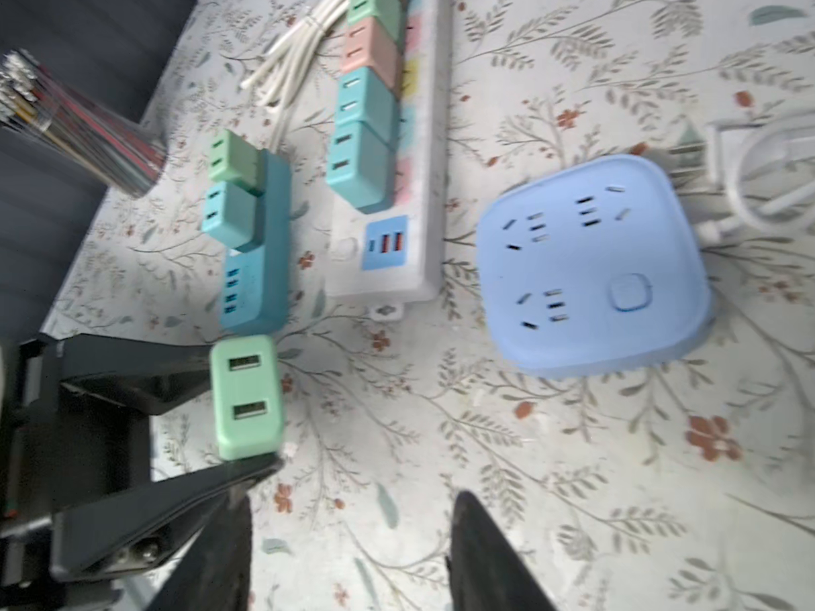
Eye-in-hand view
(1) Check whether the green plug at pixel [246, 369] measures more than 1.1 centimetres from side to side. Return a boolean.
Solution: true
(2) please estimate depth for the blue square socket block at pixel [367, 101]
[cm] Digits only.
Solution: 29.4
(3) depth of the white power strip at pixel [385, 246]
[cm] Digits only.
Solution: 30.1
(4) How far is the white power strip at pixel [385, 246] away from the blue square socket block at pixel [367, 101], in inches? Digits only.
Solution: 3.5
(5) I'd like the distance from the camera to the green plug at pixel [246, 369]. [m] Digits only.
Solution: 0.177
